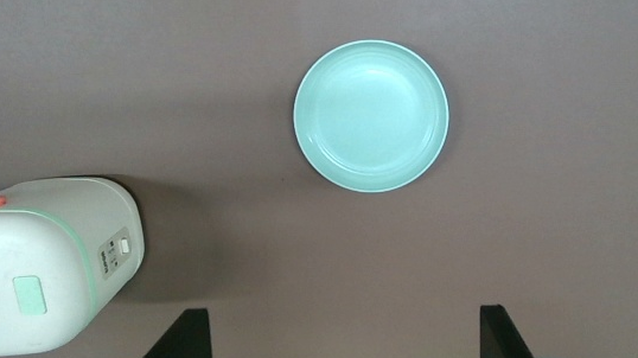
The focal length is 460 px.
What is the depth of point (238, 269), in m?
0.664
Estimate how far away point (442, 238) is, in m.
0.654
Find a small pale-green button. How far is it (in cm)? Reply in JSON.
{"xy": [30, 293], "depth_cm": 46.7}
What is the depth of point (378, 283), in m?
0.670
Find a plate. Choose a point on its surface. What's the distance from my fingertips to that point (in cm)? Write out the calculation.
Where the fingertips would meet: pixel (350, 302), depth ~ 15.5 cm
Plate: pixel (371, 115), depth ~ 60.4 cm
Ahead = object depth - fingertip depth = 60.4 - 15.5 = 44.9 cm
Right of the fingertips ~ 0.0 cm
Down from the fingertips ~ -9.3 cm
Straight-line distance = sqrt(ahead**2 + right**2 + down**2) = sqrt(44.9**2 + 0.0**2 + (-9.3)**2) = 45.9 cm
